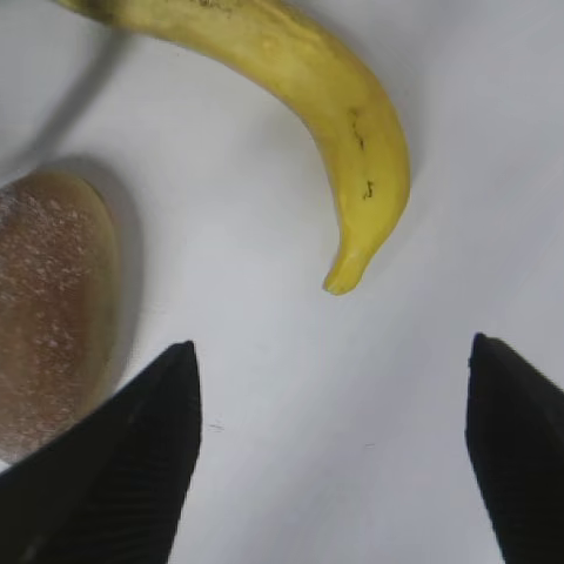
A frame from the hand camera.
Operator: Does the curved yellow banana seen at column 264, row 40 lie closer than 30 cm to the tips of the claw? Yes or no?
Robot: Yes
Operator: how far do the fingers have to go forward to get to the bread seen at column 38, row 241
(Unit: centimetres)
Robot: 12.7 cm along the approach axis.
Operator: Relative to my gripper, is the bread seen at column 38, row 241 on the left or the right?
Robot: Left for the bread seen at column 38, row 241.
